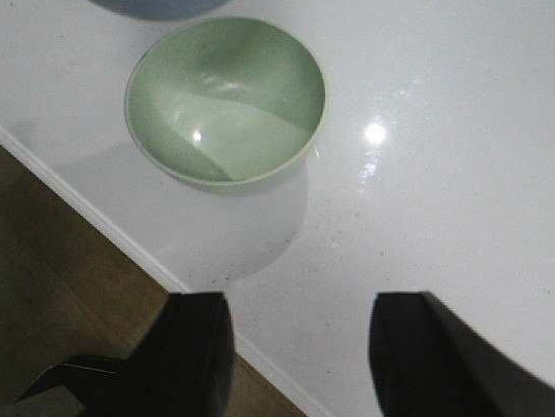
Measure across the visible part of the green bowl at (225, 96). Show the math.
Physical size ~ 12.9 cm
Opposite edges: (125, 103), (323, 103)
Size in pixels = 323 - 125 = 198 px
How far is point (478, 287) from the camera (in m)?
0.338
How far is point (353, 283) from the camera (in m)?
0.339
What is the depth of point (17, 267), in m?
1.168
